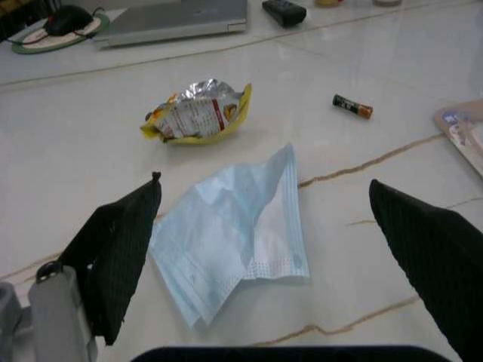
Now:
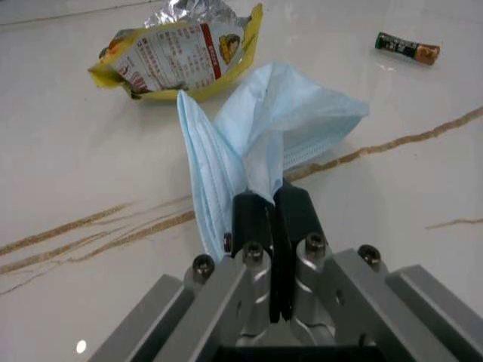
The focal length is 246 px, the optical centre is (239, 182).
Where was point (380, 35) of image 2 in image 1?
[336, 96]
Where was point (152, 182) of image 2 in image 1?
[179, 198]
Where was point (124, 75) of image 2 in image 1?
[160, 129]
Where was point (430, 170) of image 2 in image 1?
[355, 191]
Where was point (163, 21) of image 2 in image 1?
[187, 96]
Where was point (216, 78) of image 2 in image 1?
[221, 129]
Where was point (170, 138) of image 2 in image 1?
[189, 169]
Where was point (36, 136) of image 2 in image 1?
[95, 167]
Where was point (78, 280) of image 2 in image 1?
hidden
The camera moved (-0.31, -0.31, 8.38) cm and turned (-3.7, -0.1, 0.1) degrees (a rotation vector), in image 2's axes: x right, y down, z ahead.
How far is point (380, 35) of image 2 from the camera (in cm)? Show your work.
In image 1: (336, 96)
Lens distortion: small, but non-square pixels can throw off triangulation
Estimated depth ≈ 20.3 cm
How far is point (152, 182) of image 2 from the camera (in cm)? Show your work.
In image 1: (179, 198)
Lens distortion: small
Without the rotation = (179, 198) rotated by (3.7, 0.1, -0.1) degrees = (180, 182)
Parallax in x = 180 - 152 = 28 px
Pixels from centre = 180 - 239 = -59 px
Depth = (focal length * move right - pixels from centre * move ahead) / parallax = (246 * (-0.31) - (-59) * 8.38) / 28 = (-76.26 - (-494.42)) / 28 = 418.16 / 28 = 14.9 cm
